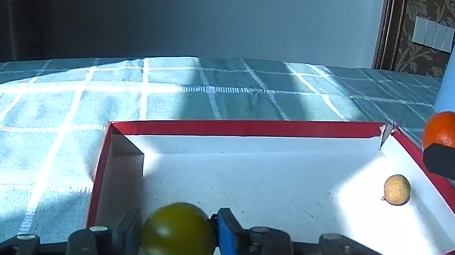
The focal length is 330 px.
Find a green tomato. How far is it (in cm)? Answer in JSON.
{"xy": [179, 238], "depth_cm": 13.5}
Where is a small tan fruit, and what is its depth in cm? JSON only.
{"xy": [396, 188], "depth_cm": 25.8}
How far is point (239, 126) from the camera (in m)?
0.324
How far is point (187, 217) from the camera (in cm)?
13.9
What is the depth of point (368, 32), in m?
0.971
